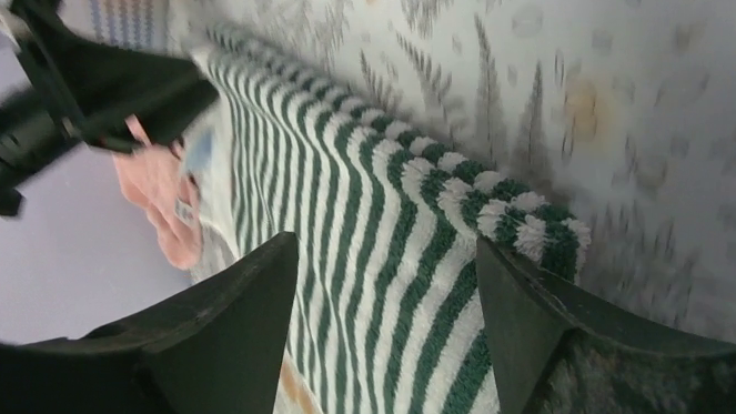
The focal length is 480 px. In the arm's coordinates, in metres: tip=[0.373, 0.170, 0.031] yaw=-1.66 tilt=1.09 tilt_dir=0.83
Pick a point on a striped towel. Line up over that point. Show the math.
Striped towel: pixel (386, 202)
Where the gripper would land: (441, 224)
Gap right in the picture: about -0.032 m
Gap up in the picture: about -0.002 m
Picture right, in the arm's axes = (cos(yaw), sin(yaw)) = (cos(-1.66), sin(-1.66)) = (-0.089, -0.996)
Picture up, in the arm's axes = (-sin(yaw), cos(yaw)) = (0.996, -0.089)
Move = gap right * picture right + gap up * picture up = -0.032 * (-0.089, -0.996) + (-0.002) * (0.996, -0.089) = (0.001, 0.032) m
Goal = tip + move = (0.373, 0.170) + (0.001, 0.032) = (0.374, 0.202) m
Length of the move = sqrt(0.001^2 + 0.032^2) = 0.032 m
Already lined up (within 0.02 m)? 0.032 >= 0.02, so no
